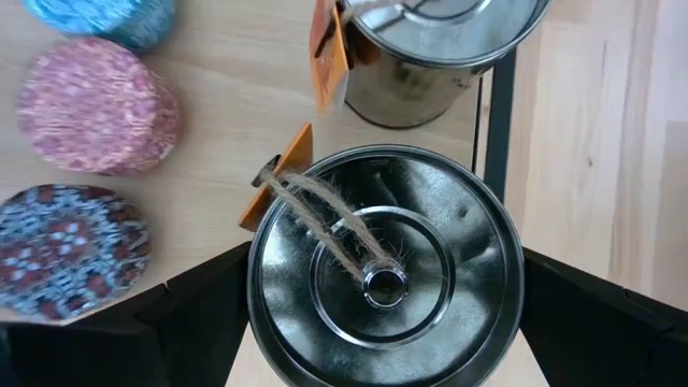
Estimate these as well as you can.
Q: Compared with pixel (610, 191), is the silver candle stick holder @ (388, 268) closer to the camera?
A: Yes.
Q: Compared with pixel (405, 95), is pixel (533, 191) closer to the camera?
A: No.
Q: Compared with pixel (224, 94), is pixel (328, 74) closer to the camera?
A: Yes.
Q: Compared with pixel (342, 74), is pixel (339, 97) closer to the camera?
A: No.
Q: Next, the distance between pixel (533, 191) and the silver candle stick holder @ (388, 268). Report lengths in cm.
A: 32.2
